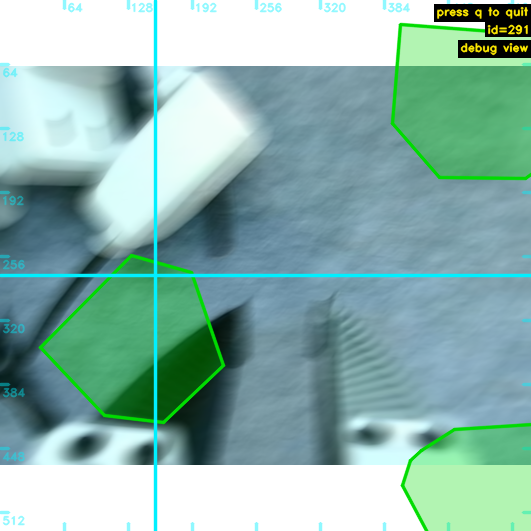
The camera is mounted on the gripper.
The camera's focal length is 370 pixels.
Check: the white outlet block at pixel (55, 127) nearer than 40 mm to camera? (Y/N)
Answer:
N
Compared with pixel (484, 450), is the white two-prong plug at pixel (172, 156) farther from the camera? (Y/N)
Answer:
N
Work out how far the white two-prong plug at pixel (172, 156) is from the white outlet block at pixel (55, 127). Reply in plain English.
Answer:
The white two-prong plug at pixel (172, 156) and the white outlet block at pixel (55, 127) are 29 mm apart.
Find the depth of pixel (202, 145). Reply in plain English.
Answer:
In camera coordinates, pixel (202, 145) has a depth of 91 mm.
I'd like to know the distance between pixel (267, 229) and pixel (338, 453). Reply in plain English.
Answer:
The straight-line distance between pixel (267, 229) and pixel (338, 453) is 73 mm.
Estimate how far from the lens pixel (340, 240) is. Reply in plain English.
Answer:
Along the camera's viewing axis, pixel (340, 240) is 128 mm out.
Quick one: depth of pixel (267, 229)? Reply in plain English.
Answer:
Relative to the camera, pixel (267, 229) sits at a depth of 127 mm.
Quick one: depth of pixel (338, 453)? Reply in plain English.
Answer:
Seen from the camera, pixel (338, 453) lies at a depth of 76 mm.
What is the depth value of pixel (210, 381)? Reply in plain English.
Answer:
Pixel (210, 381) sits 94 mm from the camera.
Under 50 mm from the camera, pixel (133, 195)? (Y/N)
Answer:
N
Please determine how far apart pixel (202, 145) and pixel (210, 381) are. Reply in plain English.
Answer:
Taking depth into account, pixel (202, 145) and pixel (210, 381) are 58 mm apart.
